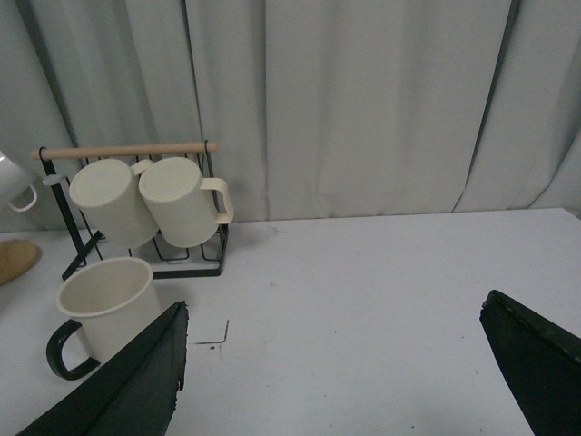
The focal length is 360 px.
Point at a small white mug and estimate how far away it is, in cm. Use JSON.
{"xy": [103, 190], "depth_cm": 42.3}
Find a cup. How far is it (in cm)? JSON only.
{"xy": [107, 299], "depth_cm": 42.2}
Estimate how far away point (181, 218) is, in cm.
44.6
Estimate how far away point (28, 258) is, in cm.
56.2
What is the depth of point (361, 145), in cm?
56.9
